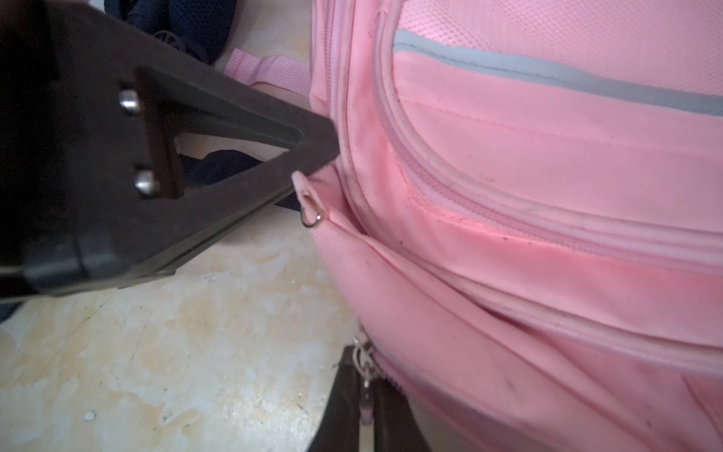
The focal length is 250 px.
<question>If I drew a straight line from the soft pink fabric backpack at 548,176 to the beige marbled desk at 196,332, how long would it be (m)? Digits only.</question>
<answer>0.194</answer>
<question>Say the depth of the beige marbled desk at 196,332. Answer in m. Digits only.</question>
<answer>0.152</answer>
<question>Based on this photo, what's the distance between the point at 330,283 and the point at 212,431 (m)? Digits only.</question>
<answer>0.096</answer>
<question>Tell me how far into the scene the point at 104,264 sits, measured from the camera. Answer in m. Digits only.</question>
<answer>0.063</answer>
